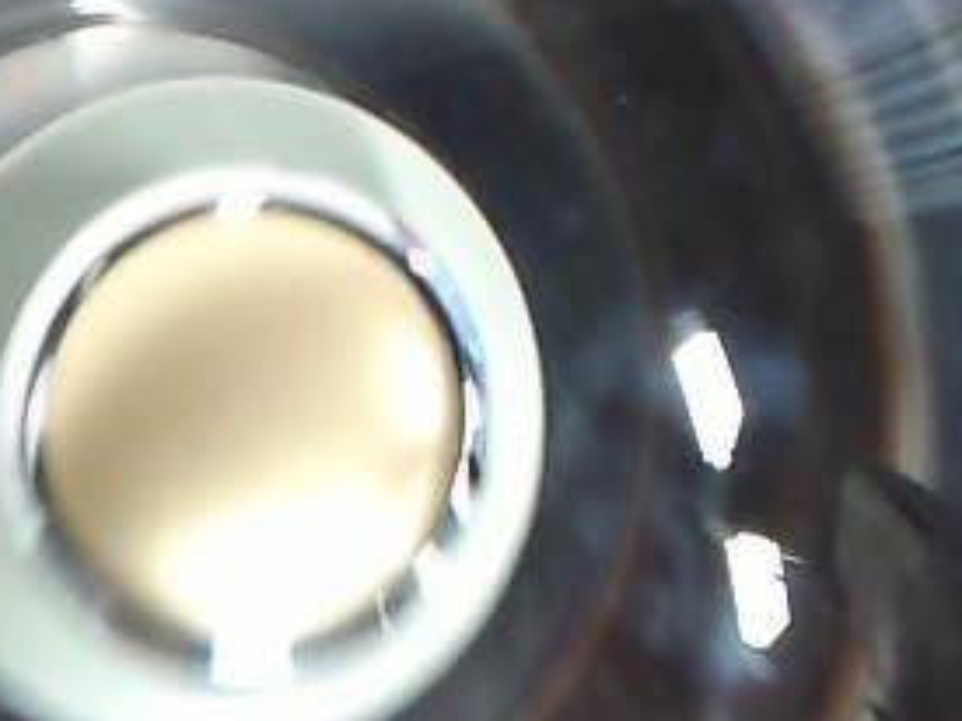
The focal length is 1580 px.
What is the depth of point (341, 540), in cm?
14.4
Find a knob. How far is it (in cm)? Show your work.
Position in the image: (243, 411)
Endpoints: (92, 571), (411, 282)
Span in pixels = sqrt((411 - 92)^2 + (571 - 282)^2) = 430 px
True span ≈ 3.9 cm
Distance from the camera = focal length * true span / span in pixels = 1580 * 3.9 / 430 = 14.3 cm
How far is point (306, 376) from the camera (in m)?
0.146
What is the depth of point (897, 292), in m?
0.234
